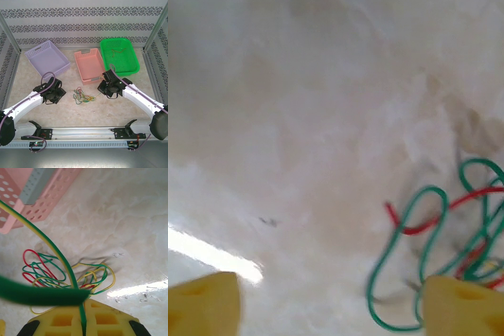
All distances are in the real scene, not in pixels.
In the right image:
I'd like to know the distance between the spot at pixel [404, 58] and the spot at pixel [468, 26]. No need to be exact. about 4 centimetres
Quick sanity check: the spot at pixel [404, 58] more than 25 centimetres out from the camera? no
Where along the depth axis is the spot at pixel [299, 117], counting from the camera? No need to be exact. about 16 centimetres
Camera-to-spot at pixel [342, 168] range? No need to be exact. about 18 centimetres
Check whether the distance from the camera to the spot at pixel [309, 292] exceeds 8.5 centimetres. yes
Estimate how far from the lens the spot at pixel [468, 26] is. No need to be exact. about 18 centimetres
